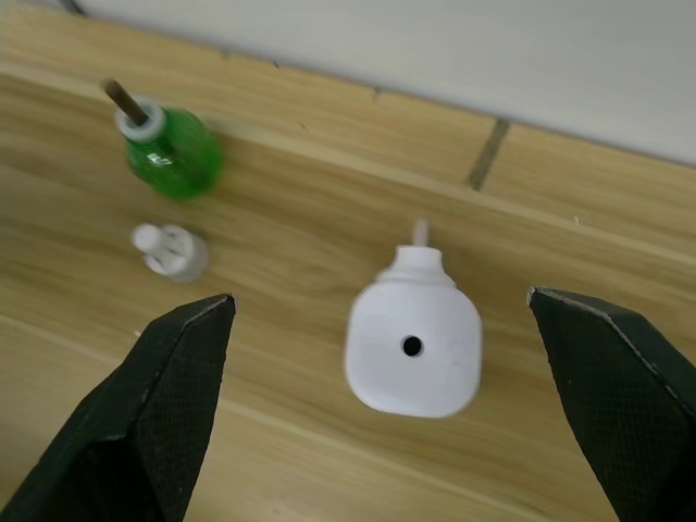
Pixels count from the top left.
How far is the surface at (663, 432) from me, looking through this camera in cm? Return JSON.
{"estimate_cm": 6.0}
What is the distance between the camera and the surface at (172, 268) in cm? Return JSON.
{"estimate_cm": 21.6}
depth from camera for the surface at (660, 405)
Give it in cm. Return JSON.
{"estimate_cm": 6.0}
Give me the direct distance from the surface at (660, 405) to the surface at (585, 363). Give it in cm. Return JSON.
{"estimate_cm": 1.8}
Estimate the distance from the camera to the surface at (585, 363). Give it in cm. Return JSON.
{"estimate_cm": 7.9}
How far is the surface at (619, 436) from me, looking through this camera in cm? Return JSON.
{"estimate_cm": 6.9}
